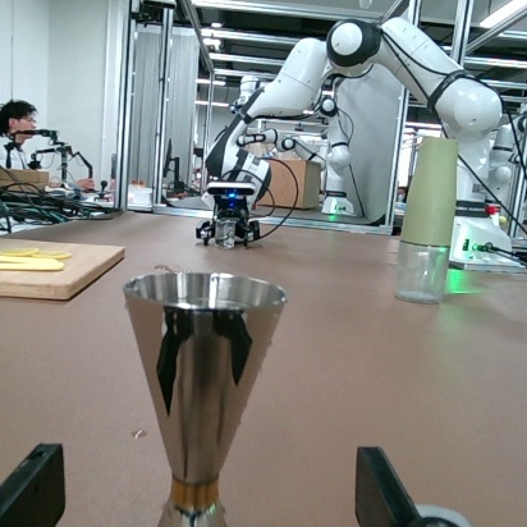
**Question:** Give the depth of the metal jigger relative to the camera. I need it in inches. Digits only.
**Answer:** 4.7

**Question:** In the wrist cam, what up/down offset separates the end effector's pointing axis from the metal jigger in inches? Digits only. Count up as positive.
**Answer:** 2.1

